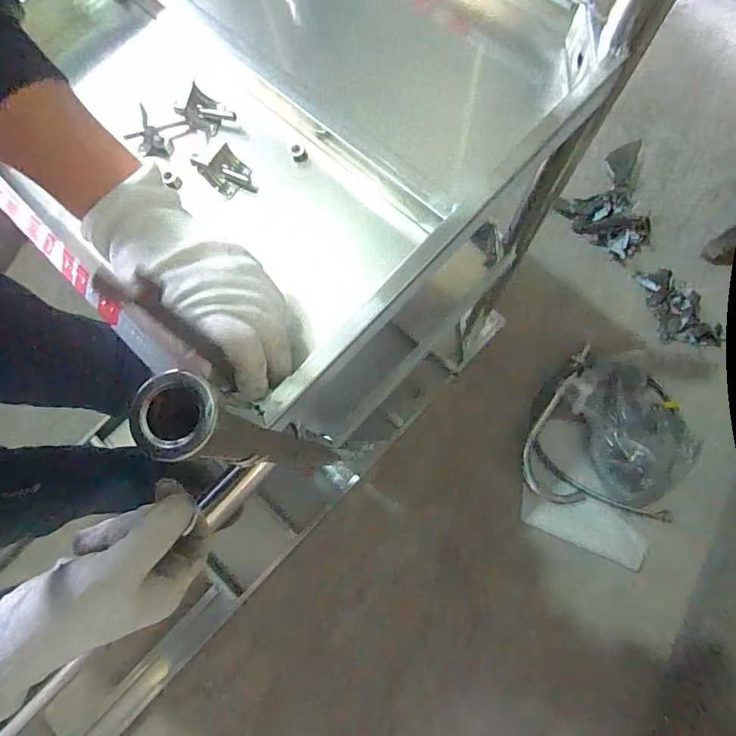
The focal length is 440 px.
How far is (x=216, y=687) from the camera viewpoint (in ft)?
2.782

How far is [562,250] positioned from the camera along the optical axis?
1.008 m

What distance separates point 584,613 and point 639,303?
67.6 centimetres

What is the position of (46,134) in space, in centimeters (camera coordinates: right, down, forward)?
(-17.6, -12.8, 24.0)

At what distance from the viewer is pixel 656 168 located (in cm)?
103.9

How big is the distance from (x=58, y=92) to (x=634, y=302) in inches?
41.72

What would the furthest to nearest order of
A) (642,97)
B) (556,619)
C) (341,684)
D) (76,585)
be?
(642,97) → (556,619) → (341,684) → (76,585)

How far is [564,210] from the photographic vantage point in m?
1.009

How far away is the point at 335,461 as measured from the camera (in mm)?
894

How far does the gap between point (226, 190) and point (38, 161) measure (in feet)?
0.438

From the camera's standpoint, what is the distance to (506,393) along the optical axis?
94.3cm

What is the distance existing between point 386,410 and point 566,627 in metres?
0.597

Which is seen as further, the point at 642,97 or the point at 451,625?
the point at 642,97

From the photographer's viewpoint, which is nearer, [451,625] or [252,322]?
[252,322]

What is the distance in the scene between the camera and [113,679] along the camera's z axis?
0.843 metres

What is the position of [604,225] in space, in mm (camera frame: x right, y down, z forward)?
(523, -315, 967)

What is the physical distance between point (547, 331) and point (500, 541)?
0.455 meters

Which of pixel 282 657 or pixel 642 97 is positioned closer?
pixel 282 657

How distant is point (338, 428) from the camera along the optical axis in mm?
578

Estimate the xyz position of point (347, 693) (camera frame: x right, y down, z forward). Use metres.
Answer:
(-0.039, 0.614, 0.826)

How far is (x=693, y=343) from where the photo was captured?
3.147 feet

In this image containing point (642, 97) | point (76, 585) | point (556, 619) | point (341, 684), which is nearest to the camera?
point (76, 585)

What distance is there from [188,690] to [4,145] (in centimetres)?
98.3
